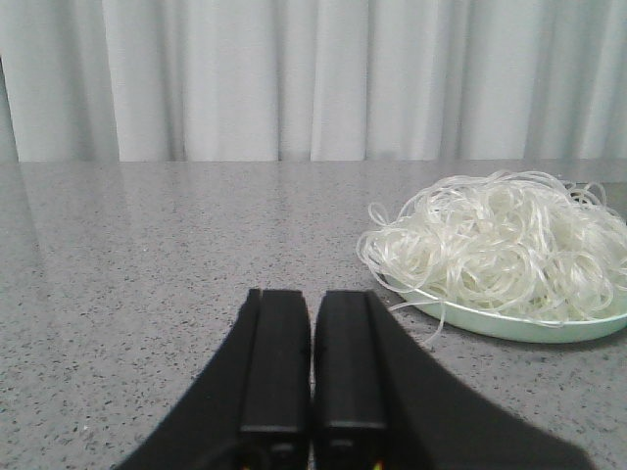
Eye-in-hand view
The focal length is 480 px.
Would you say the spot at pixel (576,88) sits under 0.4 m away from the camera?
Answer: nope
Would you say the spot at pixel (129,17) sits under 0.4 m away from the camera?
Answer: nope
Would you say the spot at pixel (139,434) sits under 0.4 m away from the camera?
Answer: yep
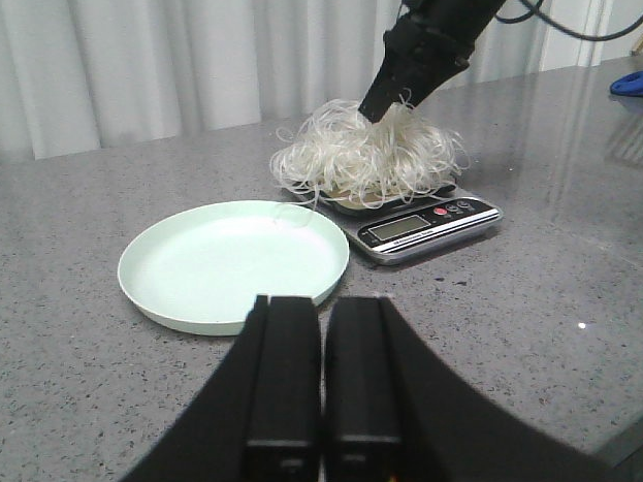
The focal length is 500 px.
Would you say the spot at pixel (441,368) sits under 0.16 m away from the camera?
Answer: yep
Would you say the spot at pixel (497,123) sits under 0.4 m away from the camera?
Answer: nope
Would you say the spot at pixel (22,95) sits under 0.3 m away from the camera?
Answer: nope
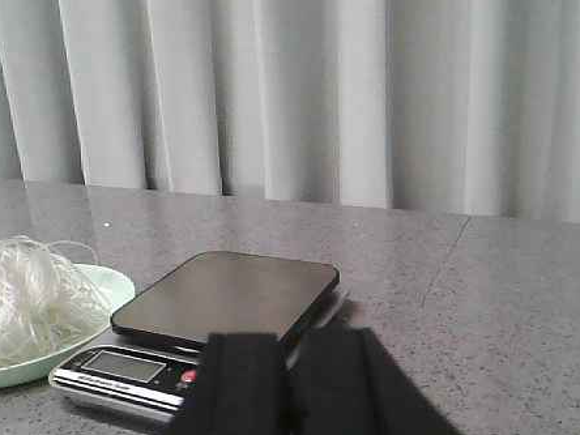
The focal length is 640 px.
Would you say the spot at pixel (169,73) sits under 1 m away from the camera?
Answer: yep
Would you say the spot at pixel (419,294) sits under 1 m away from the camera?
Answer: yep
Would you say the spot at pixel (310,434) sits under 0.2 m away from the camera?
Answer: yep
